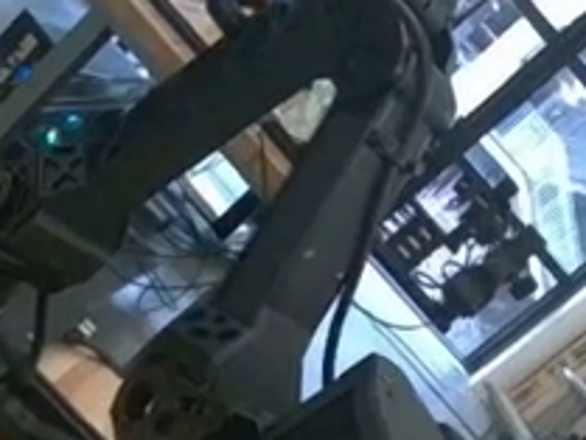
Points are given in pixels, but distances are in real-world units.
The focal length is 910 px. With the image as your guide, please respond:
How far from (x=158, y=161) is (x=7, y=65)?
79.97 inches

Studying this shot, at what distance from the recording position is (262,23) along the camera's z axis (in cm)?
50.8

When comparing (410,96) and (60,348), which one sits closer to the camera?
(410,96)

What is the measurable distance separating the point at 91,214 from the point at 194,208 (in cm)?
250.5

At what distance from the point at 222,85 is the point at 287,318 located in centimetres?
16.1

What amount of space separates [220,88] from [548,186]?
4.081 metres

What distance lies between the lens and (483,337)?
172.60 inches

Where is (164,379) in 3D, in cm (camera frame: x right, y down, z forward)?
(-5.7, 7.1, 40.2)

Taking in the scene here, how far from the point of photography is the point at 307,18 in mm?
484

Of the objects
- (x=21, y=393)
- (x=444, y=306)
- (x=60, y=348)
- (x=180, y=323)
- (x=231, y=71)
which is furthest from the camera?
(x=444, y=306)

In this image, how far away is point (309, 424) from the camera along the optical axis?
0.348m

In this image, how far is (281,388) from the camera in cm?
41.2

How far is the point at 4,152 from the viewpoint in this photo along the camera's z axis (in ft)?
6.523

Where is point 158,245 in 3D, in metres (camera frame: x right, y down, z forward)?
(-0.401, 0.081, 2.761)

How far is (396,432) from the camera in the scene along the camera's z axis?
0.333 meters

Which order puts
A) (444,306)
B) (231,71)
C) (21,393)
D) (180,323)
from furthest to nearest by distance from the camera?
(444,306), (21,393), (231,71), (180,323)

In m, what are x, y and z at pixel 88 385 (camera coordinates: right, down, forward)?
(-0.165, 0.135, 0.736)

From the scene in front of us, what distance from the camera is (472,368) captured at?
14.145 ft

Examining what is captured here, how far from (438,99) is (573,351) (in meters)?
4.145

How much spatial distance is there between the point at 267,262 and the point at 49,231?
0.645ft

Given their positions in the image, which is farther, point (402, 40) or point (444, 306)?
point (444, 306)

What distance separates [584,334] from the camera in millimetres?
4329
